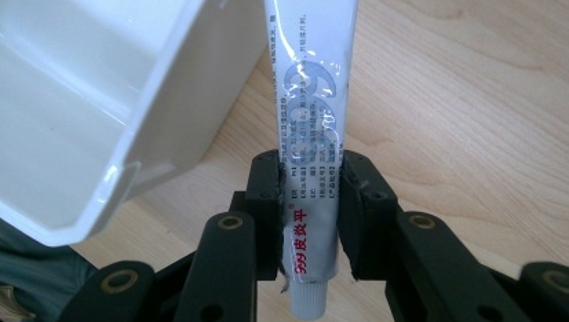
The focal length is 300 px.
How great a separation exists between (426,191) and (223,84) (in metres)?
0.167

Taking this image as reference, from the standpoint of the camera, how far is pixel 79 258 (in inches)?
12.87

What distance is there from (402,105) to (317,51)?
16.1 cm

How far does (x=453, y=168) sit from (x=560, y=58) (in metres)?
0.097

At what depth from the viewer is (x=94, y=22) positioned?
0.792ft

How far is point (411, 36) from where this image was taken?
8.22 inches

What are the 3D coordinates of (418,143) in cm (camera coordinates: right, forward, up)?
(9.9, 22.0, 1.3)

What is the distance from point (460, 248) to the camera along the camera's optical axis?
0.063m

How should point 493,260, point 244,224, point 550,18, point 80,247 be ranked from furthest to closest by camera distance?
point 80,247
point 493,260
point 550,18
point 244,224

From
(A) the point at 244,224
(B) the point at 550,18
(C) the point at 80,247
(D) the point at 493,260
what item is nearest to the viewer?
(A) the point at 244,224

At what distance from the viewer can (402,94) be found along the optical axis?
0.708ft

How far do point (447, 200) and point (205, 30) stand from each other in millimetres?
201

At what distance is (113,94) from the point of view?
0.815ft

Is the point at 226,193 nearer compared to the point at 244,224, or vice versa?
the point at 244,224

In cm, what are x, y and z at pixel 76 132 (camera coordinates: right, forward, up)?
(-16.8, 24.0, 2.3)

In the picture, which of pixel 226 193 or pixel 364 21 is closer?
pixel 364 21

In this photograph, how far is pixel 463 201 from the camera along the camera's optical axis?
0.222 meters

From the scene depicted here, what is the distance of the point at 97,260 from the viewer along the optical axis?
0.927 ft

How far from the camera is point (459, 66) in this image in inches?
8.17

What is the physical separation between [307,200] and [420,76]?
0.548 ft

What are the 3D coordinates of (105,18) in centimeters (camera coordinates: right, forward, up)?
(-14.5, 23.9, 11.5)

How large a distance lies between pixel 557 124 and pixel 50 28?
1.298 feet

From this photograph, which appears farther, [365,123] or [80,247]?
[80,247]
